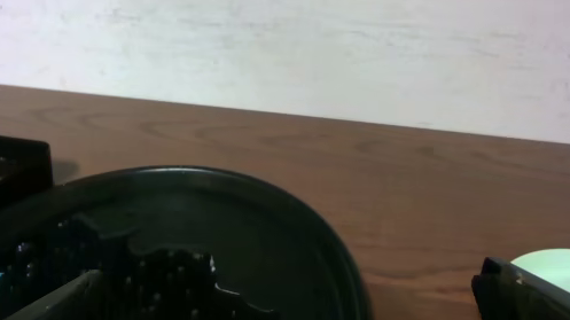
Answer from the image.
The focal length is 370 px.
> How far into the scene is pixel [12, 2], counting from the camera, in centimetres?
approx. 62.8 centimetres
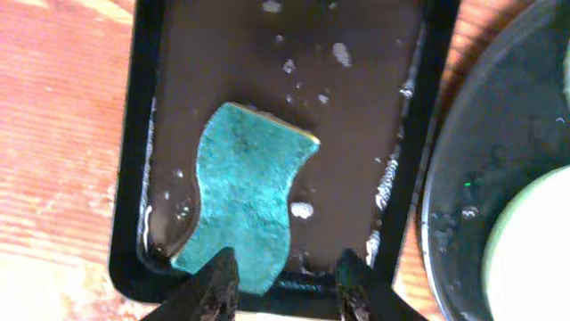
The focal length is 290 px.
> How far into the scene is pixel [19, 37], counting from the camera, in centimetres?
approx. 18.9 centimetres
